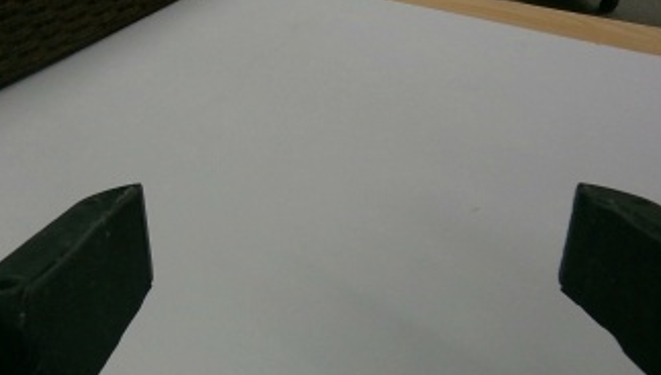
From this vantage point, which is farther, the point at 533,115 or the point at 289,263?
the point at 533,115

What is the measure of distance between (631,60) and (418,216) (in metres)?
0.232

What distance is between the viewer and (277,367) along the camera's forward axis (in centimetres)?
19.8

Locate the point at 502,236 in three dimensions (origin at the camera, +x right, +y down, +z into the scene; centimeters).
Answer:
(9.1, 2.6, 23.9)

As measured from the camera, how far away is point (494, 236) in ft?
0.784

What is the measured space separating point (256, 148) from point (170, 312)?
0.125 metres

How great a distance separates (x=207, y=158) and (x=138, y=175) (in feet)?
0.155

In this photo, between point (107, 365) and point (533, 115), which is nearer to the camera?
point (107, 365)

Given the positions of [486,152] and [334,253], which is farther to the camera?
[486,152]

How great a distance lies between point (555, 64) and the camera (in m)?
0.348

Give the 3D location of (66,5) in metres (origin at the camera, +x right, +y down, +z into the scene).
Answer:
(-0.246, -0.170, 0.398)

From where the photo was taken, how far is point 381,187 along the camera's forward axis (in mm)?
269

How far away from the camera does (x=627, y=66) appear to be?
1.107 feet

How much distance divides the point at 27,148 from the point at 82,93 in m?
0.073

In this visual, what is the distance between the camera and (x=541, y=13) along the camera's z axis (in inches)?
17.06

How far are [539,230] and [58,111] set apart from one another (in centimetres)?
36.3

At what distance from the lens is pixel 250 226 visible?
0.838ft

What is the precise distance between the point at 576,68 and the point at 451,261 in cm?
21.1

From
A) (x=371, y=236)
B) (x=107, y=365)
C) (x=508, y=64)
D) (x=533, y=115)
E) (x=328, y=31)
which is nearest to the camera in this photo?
(x=107, y=365)

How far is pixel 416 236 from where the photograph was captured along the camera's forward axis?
243mm

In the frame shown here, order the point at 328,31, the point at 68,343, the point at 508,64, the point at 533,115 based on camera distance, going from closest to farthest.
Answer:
the point at 68,343 → the point at 533,115 → the point at 508,64 → the point at 328,31

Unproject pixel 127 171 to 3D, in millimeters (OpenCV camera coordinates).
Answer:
(-138, -11, 297)

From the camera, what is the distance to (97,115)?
34.5cm
